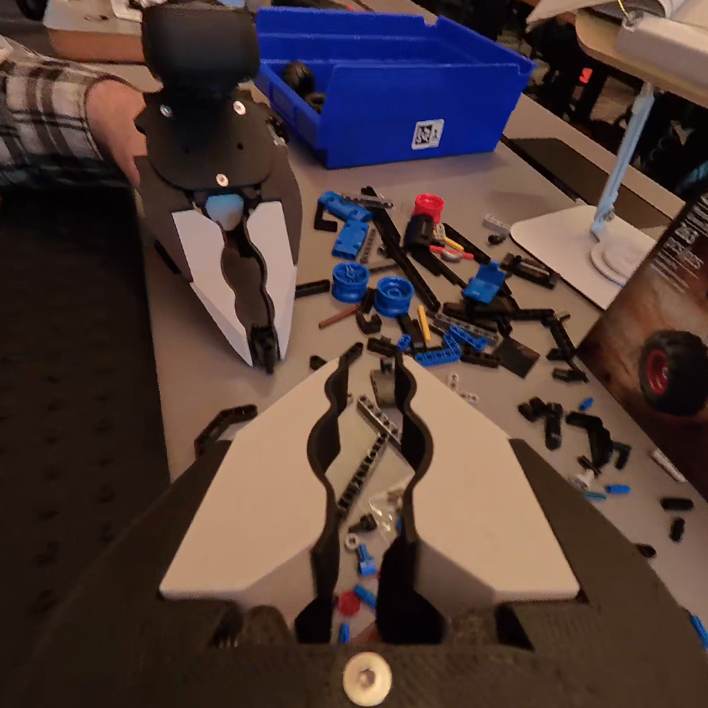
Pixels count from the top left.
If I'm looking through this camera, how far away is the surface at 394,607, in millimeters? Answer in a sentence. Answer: The distance between the lens and the surface at 394,607 is 188 millimeters.
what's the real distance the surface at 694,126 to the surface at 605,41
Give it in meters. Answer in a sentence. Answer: The Euclidean distance from the surface at 694,126 to the surface at 605,41 measures 2.00 meters.
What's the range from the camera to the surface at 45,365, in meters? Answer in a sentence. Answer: The distance between the lens and the surface at 45,365 is 0.25 meters.
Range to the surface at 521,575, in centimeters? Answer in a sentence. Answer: From the viewpoint of this photo, the surface at 521,575 is 6 centimeters away.
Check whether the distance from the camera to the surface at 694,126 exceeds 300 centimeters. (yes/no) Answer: No.
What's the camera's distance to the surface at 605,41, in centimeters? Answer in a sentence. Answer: From the lens, the surface at 605,41 is about 36 centimeters away.
